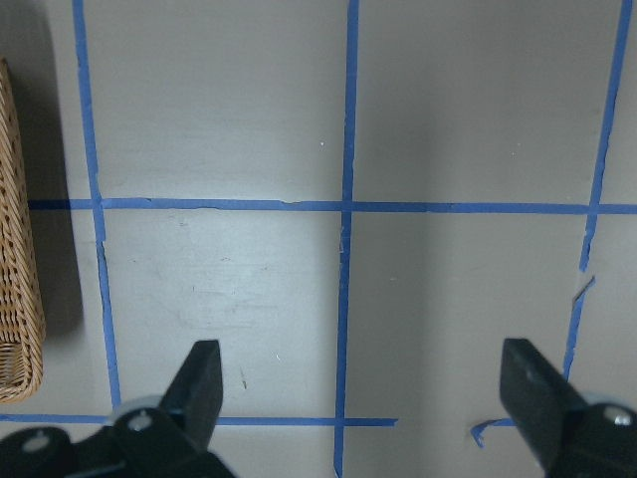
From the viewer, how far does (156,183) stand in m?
0.435

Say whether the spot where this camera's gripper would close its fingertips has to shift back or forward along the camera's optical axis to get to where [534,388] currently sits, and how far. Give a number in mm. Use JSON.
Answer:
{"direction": "back", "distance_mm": 40}

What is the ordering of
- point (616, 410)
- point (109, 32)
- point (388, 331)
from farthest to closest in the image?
point (388, 331) → point (109, 32) → point (616, 410)

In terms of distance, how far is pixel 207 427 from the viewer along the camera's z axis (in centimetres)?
12.8

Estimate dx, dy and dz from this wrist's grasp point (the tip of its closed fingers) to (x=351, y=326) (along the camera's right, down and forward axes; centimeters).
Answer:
(1.4, 5.1, 31.3)

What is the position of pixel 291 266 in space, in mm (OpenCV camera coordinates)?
(-35, 29, 456)

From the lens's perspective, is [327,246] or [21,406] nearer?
[327,246]

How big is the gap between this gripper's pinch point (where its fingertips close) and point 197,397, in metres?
0.060

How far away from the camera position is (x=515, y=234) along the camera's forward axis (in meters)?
0.451

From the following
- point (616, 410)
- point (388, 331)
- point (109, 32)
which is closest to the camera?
point (616, 410)

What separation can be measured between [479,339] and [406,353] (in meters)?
0.076

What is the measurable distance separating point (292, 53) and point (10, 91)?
0.231 meters

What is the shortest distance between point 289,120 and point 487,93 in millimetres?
180

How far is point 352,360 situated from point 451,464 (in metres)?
0.169

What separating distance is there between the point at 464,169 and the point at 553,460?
0.366 m

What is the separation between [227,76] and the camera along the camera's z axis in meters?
0.413

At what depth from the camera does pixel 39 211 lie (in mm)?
440

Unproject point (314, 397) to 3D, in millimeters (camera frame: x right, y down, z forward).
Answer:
(-14, 170, 492)

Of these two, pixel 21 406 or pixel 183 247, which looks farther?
pixel 21 406

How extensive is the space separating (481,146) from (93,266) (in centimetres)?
38.7

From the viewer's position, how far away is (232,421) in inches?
19.60

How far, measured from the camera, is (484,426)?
50.4 centimetres

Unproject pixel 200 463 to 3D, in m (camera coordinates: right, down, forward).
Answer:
(-0.021, 0.039, 0.079)

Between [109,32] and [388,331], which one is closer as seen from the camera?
[109,32]

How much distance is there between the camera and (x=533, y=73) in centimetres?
41.5

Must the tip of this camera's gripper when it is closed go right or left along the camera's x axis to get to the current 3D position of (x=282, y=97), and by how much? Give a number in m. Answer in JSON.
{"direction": "left", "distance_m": 0.051}

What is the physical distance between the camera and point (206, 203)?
440 millimetres
